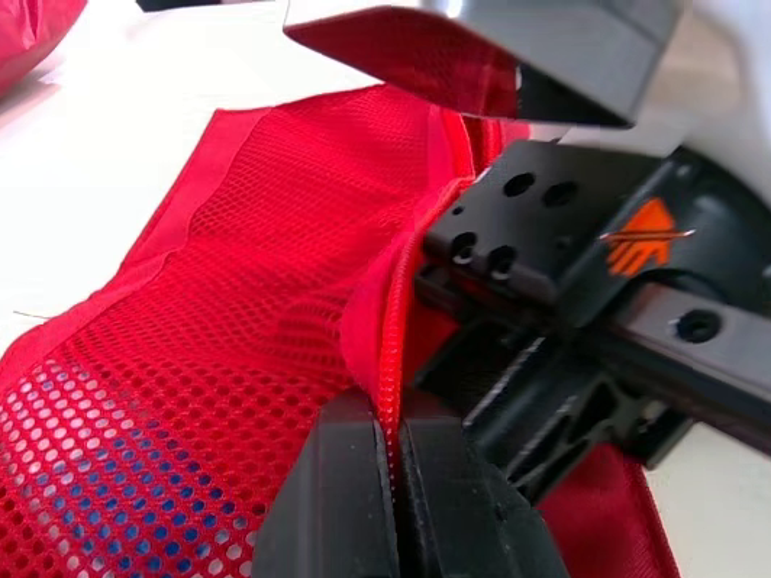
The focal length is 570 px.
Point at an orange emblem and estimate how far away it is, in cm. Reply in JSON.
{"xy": [645, 239], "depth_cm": 8.4}
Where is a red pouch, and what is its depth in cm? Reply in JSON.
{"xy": [65, 554], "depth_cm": 10.8}
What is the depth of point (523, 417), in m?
0.097
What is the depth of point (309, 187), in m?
0.231
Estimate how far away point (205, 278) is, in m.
0.187
